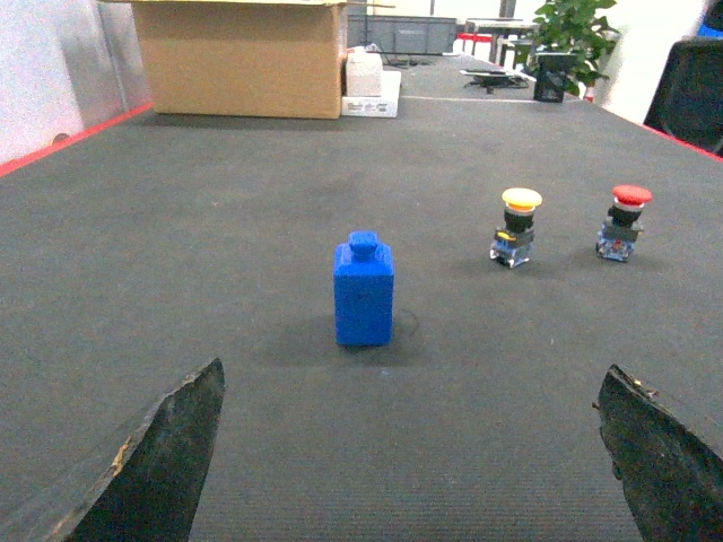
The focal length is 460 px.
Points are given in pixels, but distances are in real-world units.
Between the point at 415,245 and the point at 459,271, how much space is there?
7.3 cm

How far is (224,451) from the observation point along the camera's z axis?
11.48 inches

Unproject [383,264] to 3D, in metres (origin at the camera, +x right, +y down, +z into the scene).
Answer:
(0.008, -0.014, 0.351)

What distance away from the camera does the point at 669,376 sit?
0.356 metres

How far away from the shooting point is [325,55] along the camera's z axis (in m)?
1.025

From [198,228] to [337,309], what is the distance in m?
0.296

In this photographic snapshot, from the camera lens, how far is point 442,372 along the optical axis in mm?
356

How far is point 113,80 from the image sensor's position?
1.080m

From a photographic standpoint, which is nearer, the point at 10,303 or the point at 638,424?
the point at 638,424

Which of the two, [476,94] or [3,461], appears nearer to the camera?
[3,461]

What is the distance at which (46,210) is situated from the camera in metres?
0.612

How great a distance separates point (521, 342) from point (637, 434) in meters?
0.312

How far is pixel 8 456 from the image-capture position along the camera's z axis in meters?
0.287

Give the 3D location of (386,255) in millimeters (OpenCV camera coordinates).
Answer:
(11, -21, 365)

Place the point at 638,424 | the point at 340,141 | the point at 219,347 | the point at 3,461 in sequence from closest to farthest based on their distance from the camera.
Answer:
the point at 638,424 → the point at 3,461 → the point at 219,347 → the point at 340,141

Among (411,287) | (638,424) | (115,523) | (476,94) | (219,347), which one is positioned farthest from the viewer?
(476,94)

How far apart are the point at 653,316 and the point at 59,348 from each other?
523 millimetres

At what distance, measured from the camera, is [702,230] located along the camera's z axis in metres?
0.597

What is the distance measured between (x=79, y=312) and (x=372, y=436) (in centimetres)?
29.9

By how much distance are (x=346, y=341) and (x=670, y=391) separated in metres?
0.251

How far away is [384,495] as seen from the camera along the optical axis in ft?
0.887

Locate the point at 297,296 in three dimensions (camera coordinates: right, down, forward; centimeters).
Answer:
(-7.3, 1.3, 44.1)
